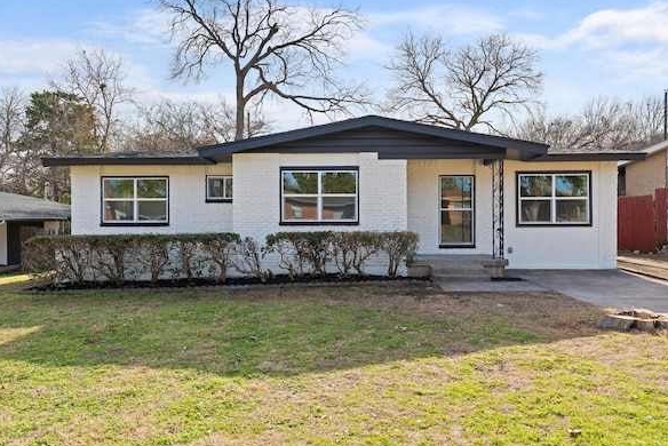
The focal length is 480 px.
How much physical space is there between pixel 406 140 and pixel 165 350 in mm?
7211

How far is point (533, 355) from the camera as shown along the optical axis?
5226 mm

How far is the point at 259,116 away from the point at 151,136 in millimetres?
6934

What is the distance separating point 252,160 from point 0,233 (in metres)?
13.8

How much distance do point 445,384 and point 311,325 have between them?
2775mm

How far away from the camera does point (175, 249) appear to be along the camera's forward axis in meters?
11.0

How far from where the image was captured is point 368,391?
430 cm

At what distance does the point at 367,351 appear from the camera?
18.1 feet

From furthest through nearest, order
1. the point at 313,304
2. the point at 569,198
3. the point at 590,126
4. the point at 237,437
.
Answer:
the point at 590,126, the point at 569,198, the point at 313,304, the point at 237,437

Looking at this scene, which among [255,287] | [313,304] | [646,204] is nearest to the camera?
[313,304]

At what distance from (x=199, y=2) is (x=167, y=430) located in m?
30.7

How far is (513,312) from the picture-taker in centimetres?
739

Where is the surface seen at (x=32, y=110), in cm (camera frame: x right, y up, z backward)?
(-1896, 709, -3080)

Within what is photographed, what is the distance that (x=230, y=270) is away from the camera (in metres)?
11.5

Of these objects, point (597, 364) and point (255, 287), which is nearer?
point (597, 364)

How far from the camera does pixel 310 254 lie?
1052cm

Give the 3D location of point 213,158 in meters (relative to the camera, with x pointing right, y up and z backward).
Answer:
(-2.91, 1.56, -11.74)

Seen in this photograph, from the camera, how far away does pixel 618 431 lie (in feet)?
11.2

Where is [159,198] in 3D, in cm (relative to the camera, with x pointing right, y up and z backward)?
(-443, 63, -1238)

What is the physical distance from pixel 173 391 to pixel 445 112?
1219 inches

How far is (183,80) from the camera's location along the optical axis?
2958cm

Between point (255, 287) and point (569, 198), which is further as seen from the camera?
point (569, 198)

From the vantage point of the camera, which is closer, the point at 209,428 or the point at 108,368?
the point at 209,428
